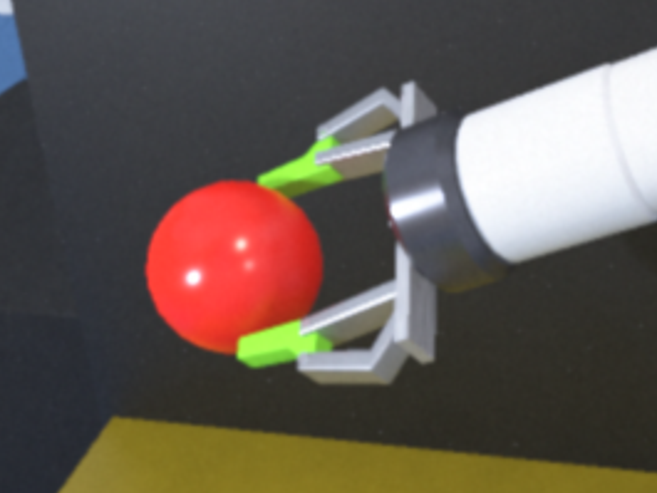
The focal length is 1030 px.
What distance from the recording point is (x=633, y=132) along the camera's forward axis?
0.343 metres

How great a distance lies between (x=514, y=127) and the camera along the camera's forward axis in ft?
1.213

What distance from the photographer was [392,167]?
0.391 m

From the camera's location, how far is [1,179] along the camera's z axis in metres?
1.692

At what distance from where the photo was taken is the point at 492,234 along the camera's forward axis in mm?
378
